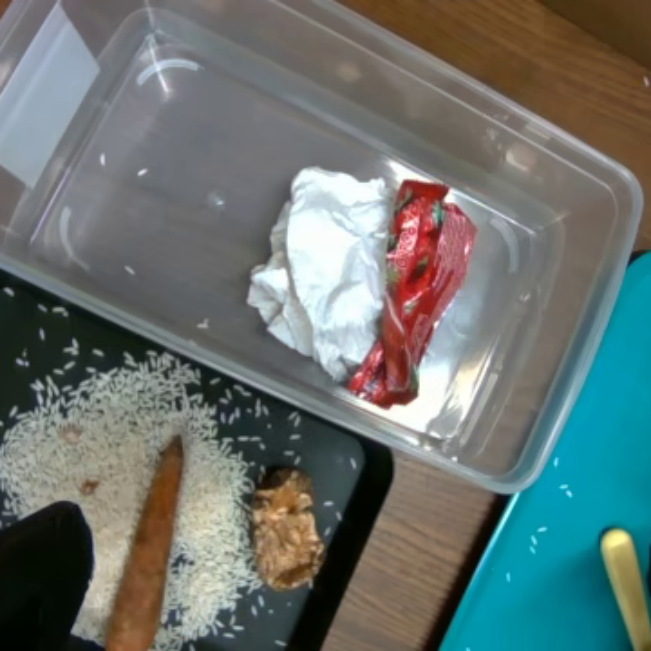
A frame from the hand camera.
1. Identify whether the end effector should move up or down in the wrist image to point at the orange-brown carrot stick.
Down, in its own frame.
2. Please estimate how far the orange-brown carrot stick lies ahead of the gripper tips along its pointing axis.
About 152 mm, forward only.
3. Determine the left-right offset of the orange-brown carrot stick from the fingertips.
Something like 132 mm left.
